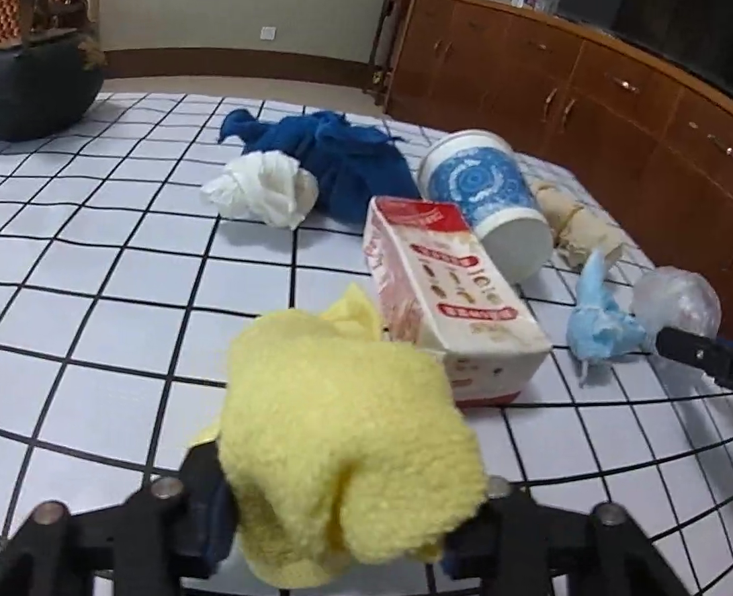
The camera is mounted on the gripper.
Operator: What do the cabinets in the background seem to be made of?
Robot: Brown wood
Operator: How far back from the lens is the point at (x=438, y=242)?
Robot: 19.1 centimeters or so.
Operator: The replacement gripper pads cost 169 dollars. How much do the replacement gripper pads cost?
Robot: 169 dollars
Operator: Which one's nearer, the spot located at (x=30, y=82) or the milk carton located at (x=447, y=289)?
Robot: The milk carton.
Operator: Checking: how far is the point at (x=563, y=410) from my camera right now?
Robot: Roughly 17.5 centimeters from the viewpoint.
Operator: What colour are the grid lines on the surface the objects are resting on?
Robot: Black
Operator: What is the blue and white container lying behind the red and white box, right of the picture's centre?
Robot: Cup
